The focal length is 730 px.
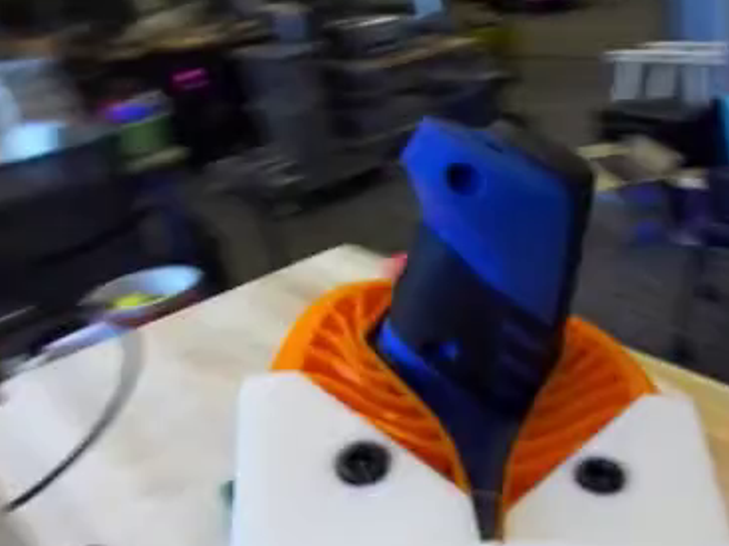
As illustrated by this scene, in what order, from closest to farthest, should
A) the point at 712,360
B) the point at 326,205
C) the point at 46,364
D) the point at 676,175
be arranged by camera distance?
1. the point at 46,364
2. the point at 712,360
3. the point at 676,175
4. the point at 326,205

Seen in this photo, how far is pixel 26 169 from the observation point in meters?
2.03

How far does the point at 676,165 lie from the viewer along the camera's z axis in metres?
3.19

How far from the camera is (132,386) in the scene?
924 millimetres

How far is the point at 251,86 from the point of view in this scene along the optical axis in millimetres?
4336

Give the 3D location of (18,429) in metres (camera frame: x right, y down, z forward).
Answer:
(-0.374, 0.173, 0.868)

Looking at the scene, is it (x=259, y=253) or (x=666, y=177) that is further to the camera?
(x=259, y=253)

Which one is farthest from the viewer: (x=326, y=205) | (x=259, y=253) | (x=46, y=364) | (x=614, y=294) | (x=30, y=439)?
(x=326, y=205)

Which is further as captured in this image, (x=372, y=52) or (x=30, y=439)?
(x=372, y=52)

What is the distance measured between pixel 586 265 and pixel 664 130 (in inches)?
31.85

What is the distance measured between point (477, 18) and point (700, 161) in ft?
11.26

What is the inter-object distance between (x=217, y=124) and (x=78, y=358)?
3924 mm

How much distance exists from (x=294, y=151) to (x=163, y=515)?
3814 millimetres

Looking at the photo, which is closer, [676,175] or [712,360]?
[712,360]

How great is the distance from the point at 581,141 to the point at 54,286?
3864mm

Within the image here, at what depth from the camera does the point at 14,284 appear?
195.3 cm

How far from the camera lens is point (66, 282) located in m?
2.05

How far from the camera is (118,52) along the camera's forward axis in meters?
4.58

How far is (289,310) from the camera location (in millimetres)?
1050

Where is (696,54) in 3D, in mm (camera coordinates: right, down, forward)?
(1711, -1139, 3554)

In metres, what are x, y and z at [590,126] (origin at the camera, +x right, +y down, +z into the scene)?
(1.670, -1.093, 5.196)

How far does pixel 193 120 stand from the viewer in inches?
185.02

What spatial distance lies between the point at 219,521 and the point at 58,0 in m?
5.35
